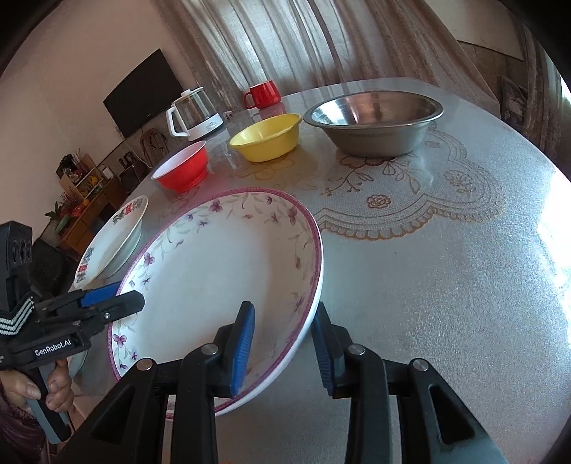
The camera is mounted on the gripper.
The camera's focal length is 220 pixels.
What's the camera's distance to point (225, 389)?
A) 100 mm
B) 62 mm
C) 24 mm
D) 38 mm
B
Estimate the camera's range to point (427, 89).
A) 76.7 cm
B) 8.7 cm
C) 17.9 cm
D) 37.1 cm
D
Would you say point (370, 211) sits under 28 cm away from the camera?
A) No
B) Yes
B
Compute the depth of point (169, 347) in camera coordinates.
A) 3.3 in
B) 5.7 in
B
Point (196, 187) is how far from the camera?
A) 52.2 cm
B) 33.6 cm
B
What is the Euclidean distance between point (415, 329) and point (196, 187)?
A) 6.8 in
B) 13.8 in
B
